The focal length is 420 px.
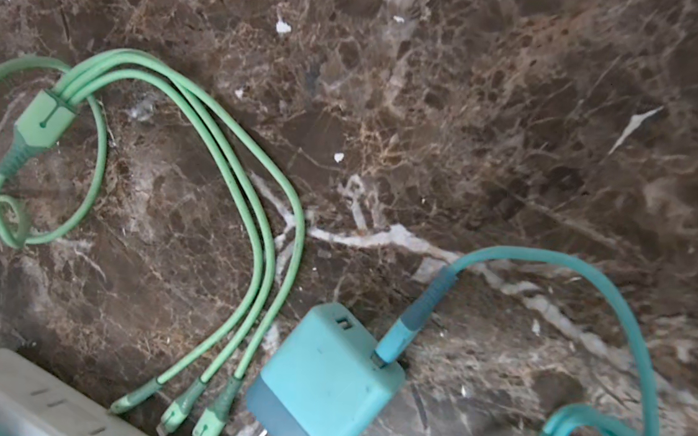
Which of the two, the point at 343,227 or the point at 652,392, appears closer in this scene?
the point at 652,392

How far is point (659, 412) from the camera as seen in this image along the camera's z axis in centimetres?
12.0

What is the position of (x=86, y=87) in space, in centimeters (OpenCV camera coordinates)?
(-12.1, -5.5, 21.1)

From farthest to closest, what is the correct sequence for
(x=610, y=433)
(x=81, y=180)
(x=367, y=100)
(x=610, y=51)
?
(x=81, y=180) > (x=367, y=100) > (x=610, y=51) > (x=610, y=433)

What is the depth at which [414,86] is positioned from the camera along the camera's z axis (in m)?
0.160

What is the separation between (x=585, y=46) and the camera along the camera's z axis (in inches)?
5.47

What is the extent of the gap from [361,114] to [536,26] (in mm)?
66

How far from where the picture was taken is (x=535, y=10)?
14.6 cm

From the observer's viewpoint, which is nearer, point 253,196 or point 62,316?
point 253,196

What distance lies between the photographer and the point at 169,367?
0.199 m

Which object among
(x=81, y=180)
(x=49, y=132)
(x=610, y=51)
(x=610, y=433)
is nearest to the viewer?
(x=610, y=433)

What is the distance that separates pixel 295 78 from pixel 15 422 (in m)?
0.196

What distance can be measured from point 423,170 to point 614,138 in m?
0.062

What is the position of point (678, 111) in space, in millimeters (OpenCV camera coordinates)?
(102, -30, 127)

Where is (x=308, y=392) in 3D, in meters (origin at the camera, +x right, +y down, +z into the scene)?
(-0.014, 0.057, 0.140)

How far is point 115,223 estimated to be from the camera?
0.216 m

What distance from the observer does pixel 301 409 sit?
5.52 inches

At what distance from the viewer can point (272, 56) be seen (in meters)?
0.186

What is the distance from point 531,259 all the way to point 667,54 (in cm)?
7.0

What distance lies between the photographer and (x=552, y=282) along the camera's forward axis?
136 mm

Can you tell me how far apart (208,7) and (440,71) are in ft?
0.361

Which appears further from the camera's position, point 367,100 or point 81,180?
point 81,180
